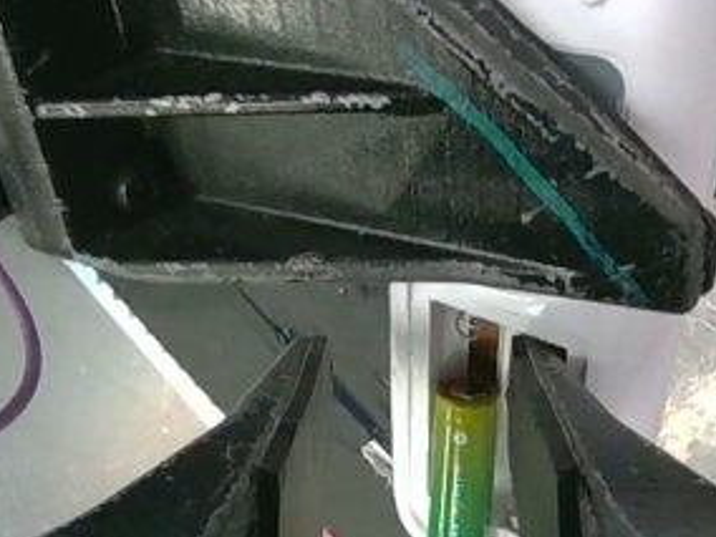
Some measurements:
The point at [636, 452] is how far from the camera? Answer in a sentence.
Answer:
The picture puts the point at [636, 452] at a depth of 3.8 in.
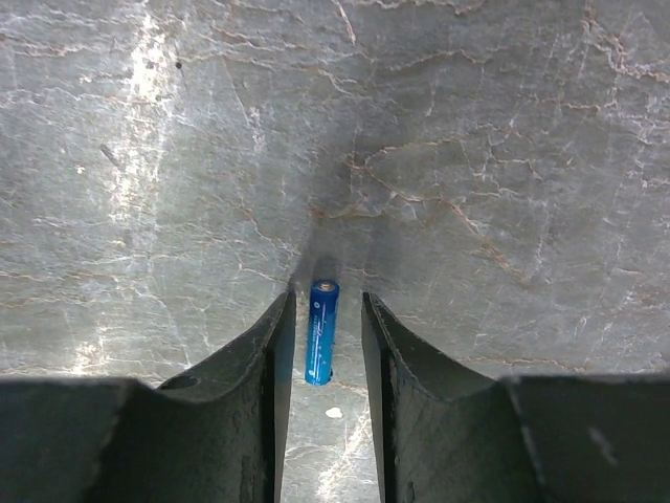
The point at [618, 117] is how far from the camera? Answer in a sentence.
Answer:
The picture puts the point at [618, 117] at a depth of 5.2 in.
